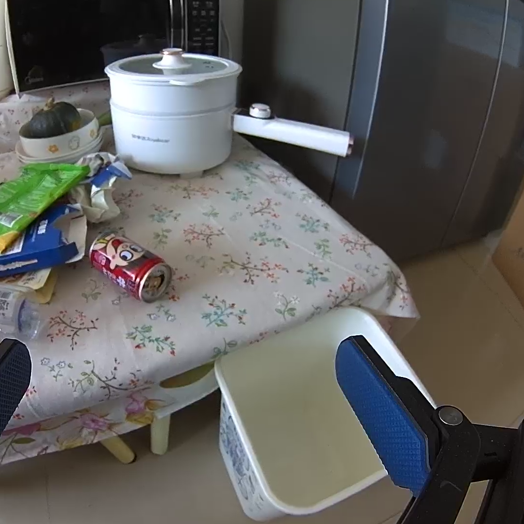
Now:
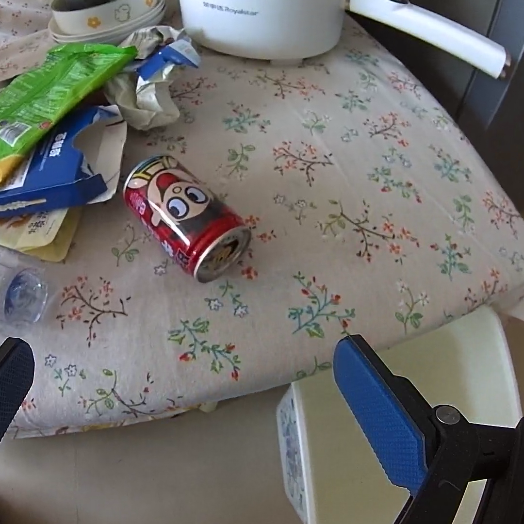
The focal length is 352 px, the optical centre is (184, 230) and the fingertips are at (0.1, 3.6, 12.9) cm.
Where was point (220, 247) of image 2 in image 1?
[154, 277]
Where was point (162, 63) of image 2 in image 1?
[108, 175]
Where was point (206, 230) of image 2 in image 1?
[144, 265]
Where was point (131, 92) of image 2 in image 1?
[87, 197]
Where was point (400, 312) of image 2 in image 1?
[278, 308]
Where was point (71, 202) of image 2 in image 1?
[54, 262]
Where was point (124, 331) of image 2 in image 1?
[96, 337]
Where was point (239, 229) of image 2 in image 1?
[164, 265]
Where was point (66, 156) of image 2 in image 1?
[50, 233]
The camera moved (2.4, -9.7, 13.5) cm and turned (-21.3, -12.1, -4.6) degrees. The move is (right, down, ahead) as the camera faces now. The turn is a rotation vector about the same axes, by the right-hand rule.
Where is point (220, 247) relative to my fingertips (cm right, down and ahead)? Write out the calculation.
Same point in image 1: (154, 277)
Lens distortion: small
Corrected for the turn = (154, 277) rotated by (21.3, 12.1, 4.6) degrees = (231, 144)
Disparity in y = 144 − 247 = -103 px
Pixels from centre = 144 − 230 = -86 px
Depth = (focal length × move down − pixels from centre × move ahead) ÷ disparity = (352 × (-9.7) − (-86) × 13.5) ÷ (-103) = (-3414.4 − (-1161)) ÷ (-103) = -2253.4 ÷ (-103) = 21.9 cm
Right of the camera = (x − centre x) × depth ÷ focal length = (220 − 184) × 21.9 ÷ 352 = 2.2 cm
Down from the camera = (y − centre y) × depth ÷ focal length = (247 − 230) × 21.9 ÷ 352 = 1.1 cm
From the fingertips = (right, down, depth) − fingertips = (2.2, 1.1, 21.9) − (0.1, 3.6, 12.9) = (2.1, -2.5, 9.0) cm
Between the fingers? no
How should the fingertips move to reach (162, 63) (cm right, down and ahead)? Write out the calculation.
Same point in image 1: (108, 175)
Lens distortion: too large to triangulate
Depth by eye ≈ 28.0 cm
Right of the camera ≈ -1.9 cm
Down from the camera ≈ -14.5 cm
From the fingertips = (right, down, depth) − fingertips = (-1.9, -14.5, 28.0) − (0.1, 3.6, 12.9) = (-2.0, -18.1, 15.1) cm
Between the fingers? no
